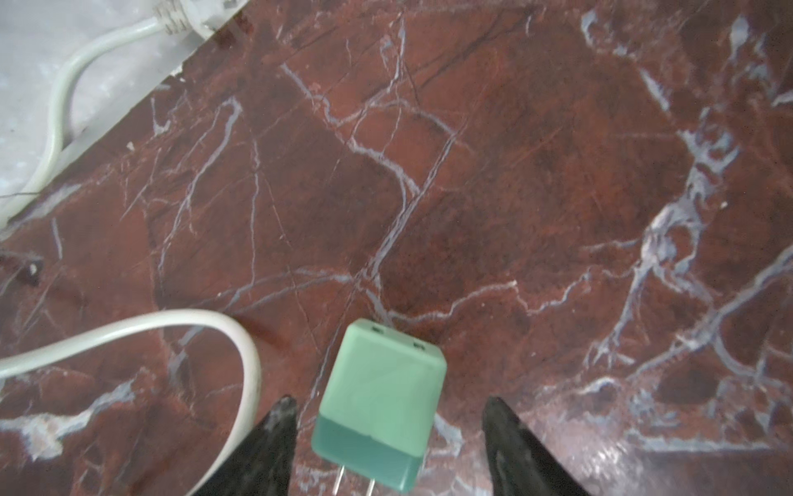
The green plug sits 0.7 cm from the gripper's fingertips.
